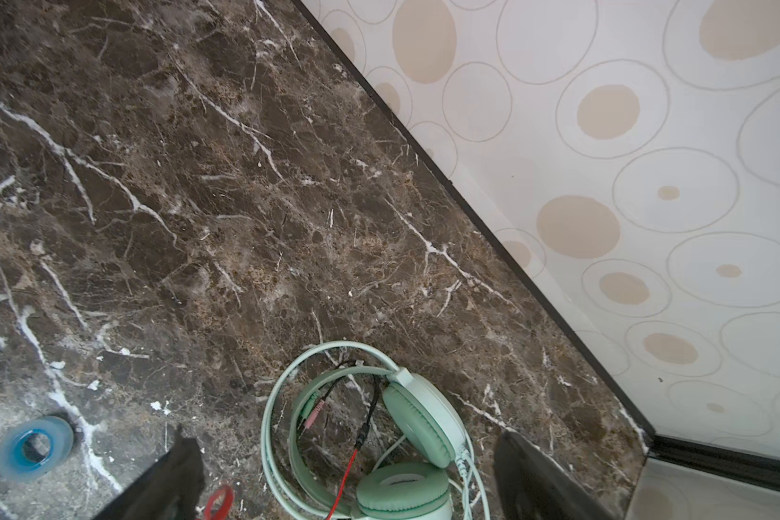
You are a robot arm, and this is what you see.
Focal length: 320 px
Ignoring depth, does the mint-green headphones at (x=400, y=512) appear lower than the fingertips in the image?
Yes.
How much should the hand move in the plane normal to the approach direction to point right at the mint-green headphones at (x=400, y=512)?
Right: 5.0 cm / down: 24.7 cm.
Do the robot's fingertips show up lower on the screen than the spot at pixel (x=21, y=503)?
No.
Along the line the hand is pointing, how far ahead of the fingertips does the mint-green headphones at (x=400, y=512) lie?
Approx. 11.3 cm.
